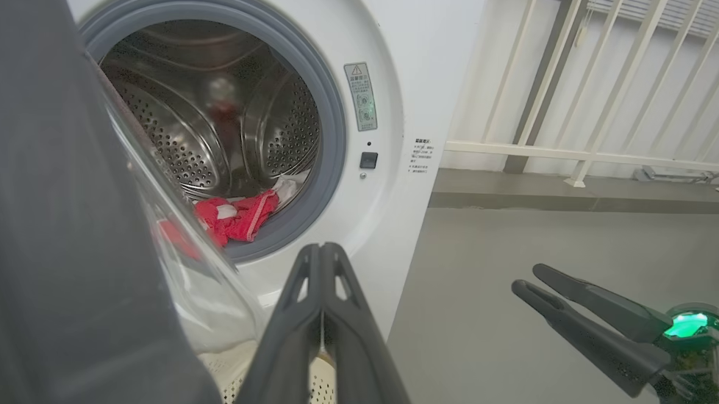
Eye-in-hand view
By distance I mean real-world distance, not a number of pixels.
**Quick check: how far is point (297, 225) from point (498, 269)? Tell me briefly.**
The distance of point (297, 225) from point (498, 269) is about 85.6 cm.

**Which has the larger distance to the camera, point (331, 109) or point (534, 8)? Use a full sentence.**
Of point (331, 109) and point (534, 8), the one farther from the camera is point (534, 8).

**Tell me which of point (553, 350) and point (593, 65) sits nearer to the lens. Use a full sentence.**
Looking at point (553, 350) and point (593, 65), the camera sits closer to point (553, 350).

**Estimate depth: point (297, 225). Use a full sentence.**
In this image, the depth of point (297, 225) is roughly 47.8 cm.

